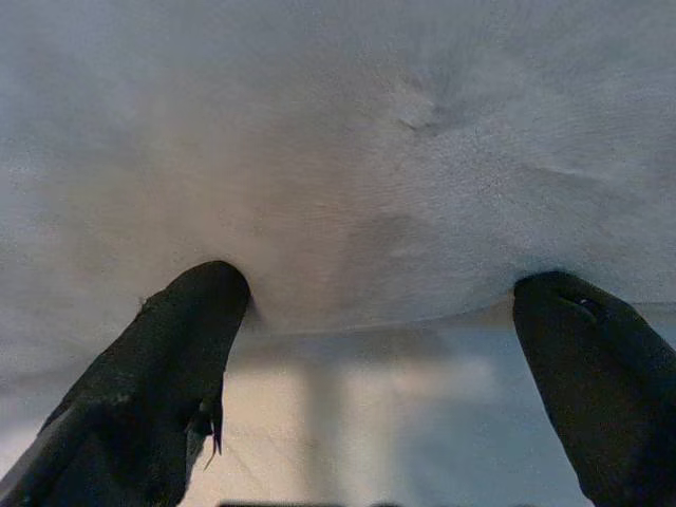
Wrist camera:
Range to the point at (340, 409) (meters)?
0.150 meters
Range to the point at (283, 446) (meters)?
0.149 meters
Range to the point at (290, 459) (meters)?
0.149 meters
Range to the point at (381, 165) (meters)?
0.079 meters
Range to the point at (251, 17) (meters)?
0.068 meters
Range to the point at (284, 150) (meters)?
0.082 meters
